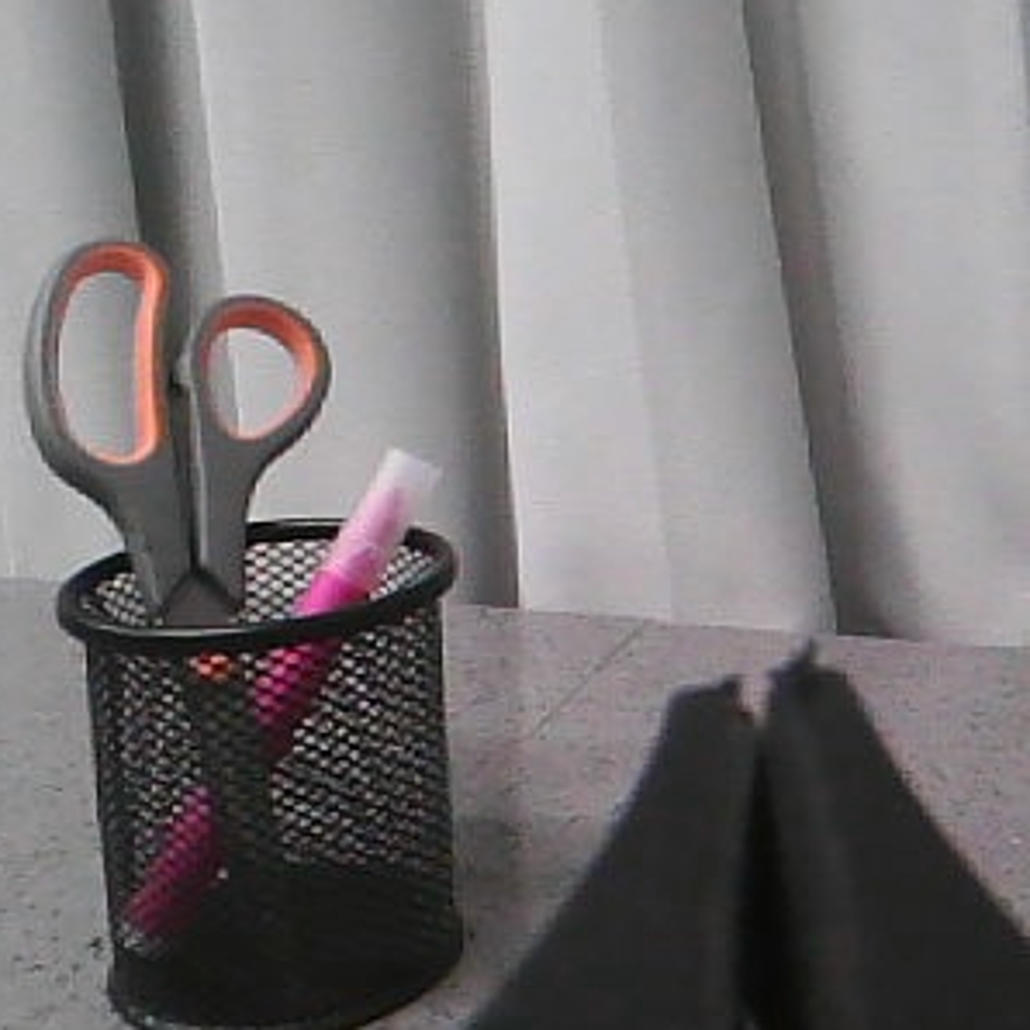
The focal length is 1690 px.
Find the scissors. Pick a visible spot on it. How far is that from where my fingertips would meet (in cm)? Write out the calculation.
Where the fingertips would meet: at (775, 804), depth ≈ 11.7 cm
Scissors: at (174, 492), depth ≈ 42.5 cm
Forward = object depth − fingertip depth = 42.5 − 11.7 = 30.8 cm
Right of the fingertips ≈ -14.9 cm
Down from the fingertips ≈ 0.5 cm
Distance = √(forward² + right² + down²) = √(30.8² + (-14.9)² + 0.5²) = 34.2 cm
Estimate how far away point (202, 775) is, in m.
0.371
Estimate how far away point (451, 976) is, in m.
0.404
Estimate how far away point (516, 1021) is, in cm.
7.4
